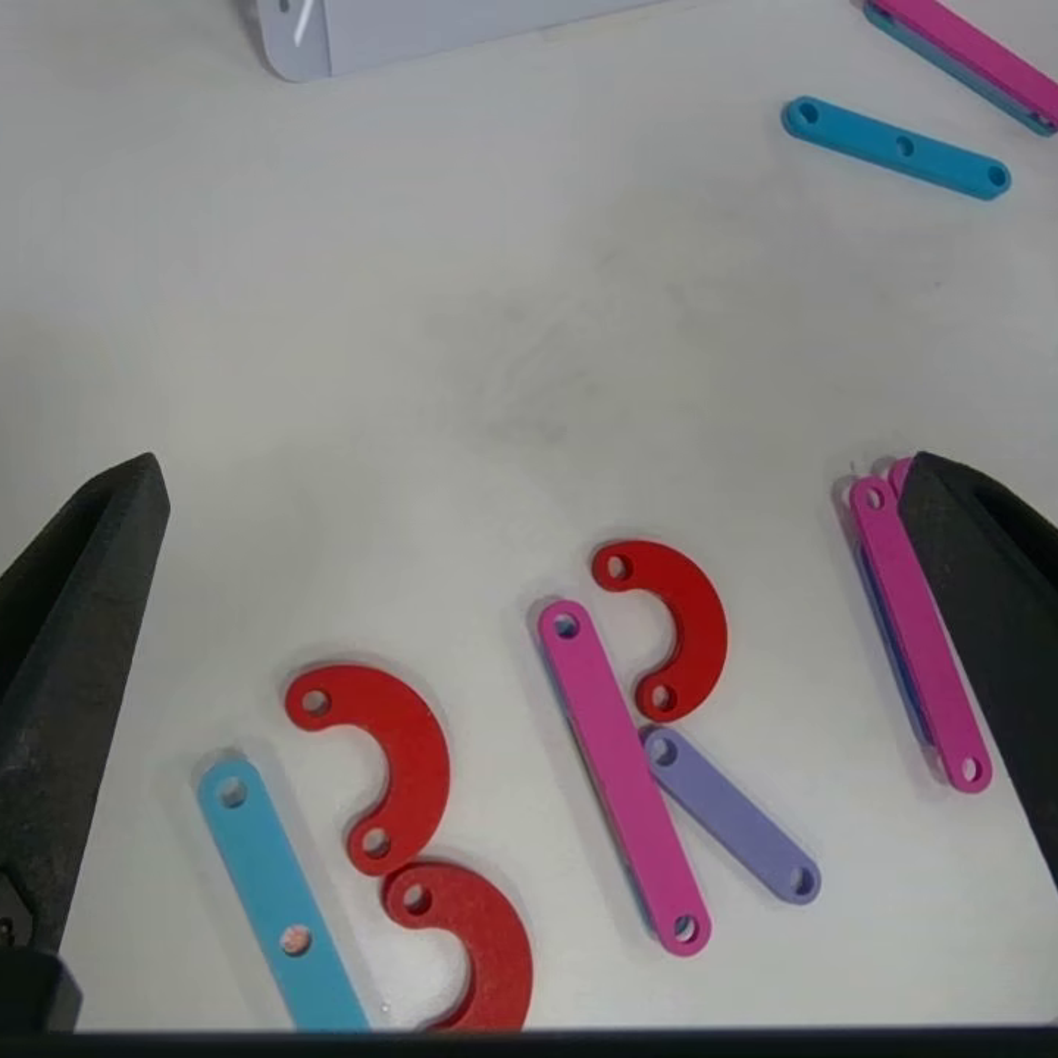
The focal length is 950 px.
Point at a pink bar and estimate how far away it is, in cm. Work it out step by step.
Location: (567, 634)
Edge pixels: (555, 603), (692, 953)
Span in pixels = sqrt((692 - 555)^2 + (953 - 603)^2) = 376 px
Actual span ≈ 13.1 cm
Distance from the camera = focal length * actual span / span in pixels = 950 * 13.1 / 376 = 33.1 cm
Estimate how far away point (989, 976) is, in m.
0.36
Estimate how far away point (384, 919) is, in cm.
31.4
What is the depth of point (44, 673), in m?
0.09
